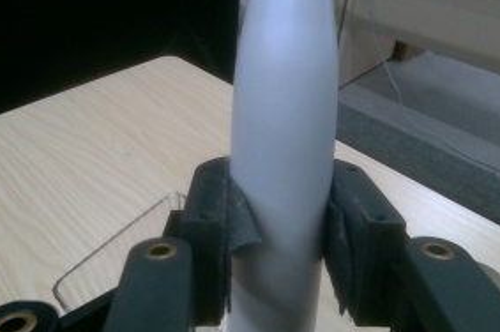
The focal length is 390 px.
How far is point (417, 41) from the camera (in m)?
1.423
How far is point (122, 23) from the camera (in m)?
0.718
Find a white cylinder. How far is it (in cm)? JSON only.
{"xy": [285, 67], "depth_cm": 7.8}
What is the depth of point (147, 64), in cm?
61.4
